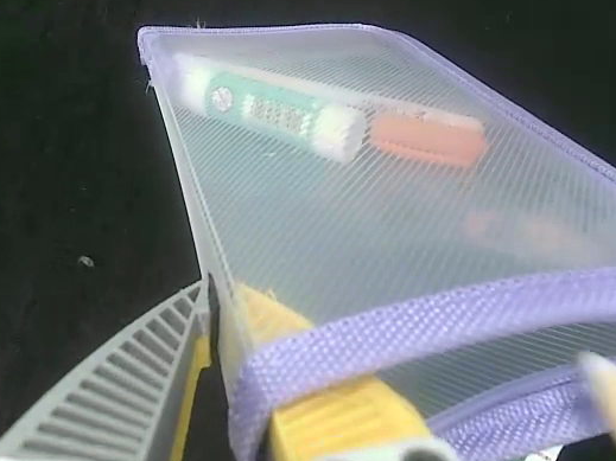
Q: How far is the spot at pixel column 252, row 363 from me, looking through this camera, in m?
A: 0.097 meters
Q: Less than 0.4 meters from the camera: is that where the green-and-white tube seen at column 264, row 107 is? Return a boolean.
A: true
